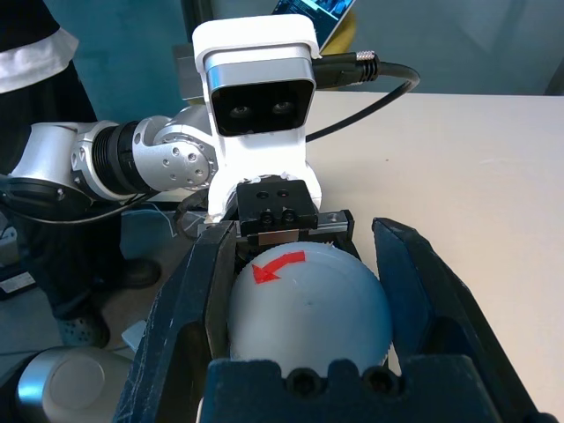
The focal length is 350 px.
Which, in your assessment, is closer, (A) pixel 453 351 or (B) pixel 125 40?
(A) pixel 453 351

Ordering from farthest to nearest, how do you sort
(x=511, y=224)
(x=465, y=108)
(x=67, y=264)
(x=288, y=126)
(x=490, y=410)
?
1. (x=67, y=264)
2. (x=465, y=108)
3. (x=511, y=224)
4. (x=288, y=126)
5. (x=490, y=410)

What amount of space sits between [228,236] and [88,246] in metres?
1.008

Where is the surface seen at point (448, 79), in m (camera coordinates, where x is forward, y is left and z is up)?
(1.321, -0.669, 0.491)

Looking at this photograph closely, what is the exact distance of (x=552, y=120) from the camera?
1.971ft

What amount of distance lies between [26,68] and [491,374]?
0.848 meters

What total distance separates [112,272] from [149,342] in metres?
1.334

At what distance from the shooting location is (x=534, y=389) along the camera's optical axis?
0.903ft

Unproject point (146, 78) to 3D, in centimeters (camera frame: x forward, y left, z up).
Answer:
(140.5, 51.1, 52.2)

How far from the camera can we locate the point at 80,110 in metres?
0.818

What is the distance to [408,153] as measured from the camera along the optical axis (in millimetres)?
525

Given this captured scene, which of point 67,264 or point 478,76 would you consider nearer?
point 67,264

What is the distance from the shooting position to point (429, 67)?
129.0 cm

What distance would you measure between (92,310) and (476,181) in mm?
1135

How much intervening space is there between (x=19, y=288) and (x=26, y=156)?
1189 millimetres

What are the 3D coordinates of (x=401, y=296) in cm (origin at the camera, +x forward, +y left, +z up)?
(9.9, -3.6, -2.5)

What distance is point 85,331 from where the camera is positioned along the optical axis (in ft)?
3.554

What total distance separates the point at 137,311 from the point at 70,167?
1081mm

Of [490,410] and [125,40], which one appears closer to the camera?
[490,410]

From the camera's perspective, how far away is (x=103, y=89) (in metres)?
1.440

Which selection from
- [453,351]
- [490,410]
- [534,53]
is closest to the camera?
[490,410]

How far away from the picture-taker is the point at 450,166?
501 mm

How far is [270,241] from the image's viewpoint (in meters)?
0.165
